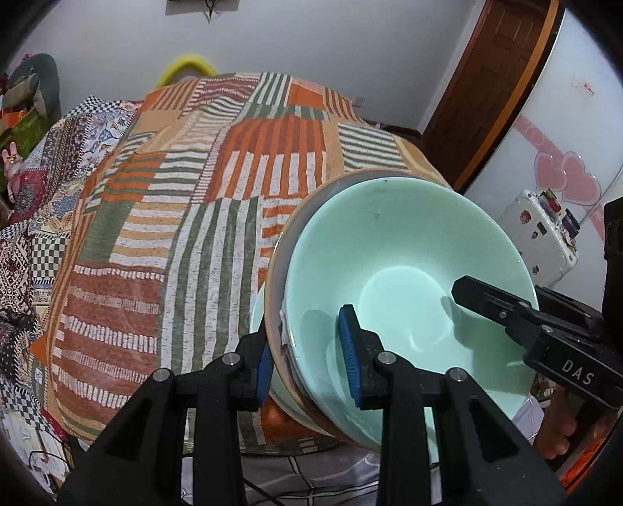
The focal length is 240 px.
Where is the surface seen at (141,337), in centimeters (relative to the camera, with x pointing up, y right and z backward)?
(-8.5, -17.0, -18.2)

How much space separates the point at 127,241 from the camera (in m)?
0.231

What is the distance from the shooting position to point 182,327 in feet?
0.656

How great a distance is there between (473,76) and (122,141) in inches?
94.35

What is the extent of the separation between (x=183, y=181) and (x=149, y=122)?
374 millimetres

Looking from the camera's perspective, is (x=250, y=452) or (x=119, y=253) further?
(x=119, y=253)

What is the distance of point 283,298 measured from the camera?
0.315 feet

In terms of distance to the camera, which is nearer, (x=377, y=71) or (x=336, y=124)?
(x=336, y=124)

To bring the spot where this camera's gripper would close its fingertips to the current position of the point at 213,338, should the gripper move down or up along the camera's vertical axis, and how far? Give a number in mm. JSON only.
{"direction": "down", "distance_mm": 47}

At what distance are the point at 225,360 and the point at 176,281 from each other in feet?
0.602

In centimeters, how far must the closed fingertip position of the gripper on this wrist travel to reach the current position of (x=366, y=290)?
3.5

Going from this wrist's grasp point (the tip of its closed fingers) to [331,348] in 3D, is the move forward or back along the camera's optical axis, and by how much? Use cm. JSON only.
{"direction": "back", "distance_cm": 2.5}

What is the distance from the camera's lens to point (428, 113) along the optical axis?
1889mm

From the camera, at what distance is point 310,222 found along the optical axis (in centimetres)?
10.3

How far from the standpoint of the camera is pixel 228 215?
0.872 feet

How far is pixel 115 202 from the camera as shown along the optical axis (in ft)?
0.831

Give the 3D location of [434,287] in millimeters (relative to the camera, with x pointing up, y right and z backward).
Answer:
(-24, 83, -146)

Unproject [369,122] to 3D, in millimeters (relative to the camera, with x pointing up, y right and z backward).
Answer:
(915, 404, -1486)

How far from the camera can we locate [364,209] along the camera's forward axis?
0.126 meters

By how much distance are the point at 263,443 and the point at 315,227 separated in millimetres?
187

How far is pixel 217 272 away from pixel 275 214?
0.300 ft

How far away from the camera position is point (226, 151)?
34.3cm

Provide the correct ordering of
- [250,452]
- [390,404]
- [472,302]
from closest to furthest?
[390,404]
[472,302]
[250,452]

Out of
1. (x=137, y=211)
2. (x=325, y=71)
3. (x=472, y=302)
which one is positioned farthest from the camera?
(x=325, y=71)

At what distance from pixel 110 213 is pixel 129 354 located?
7.84 inches

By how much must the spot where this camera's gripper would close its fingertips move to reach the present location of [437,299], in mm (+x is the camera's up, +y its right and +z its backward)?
(3, 85, -13)

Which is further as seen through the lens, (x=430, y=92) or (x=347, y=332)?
(x=430, y=92)
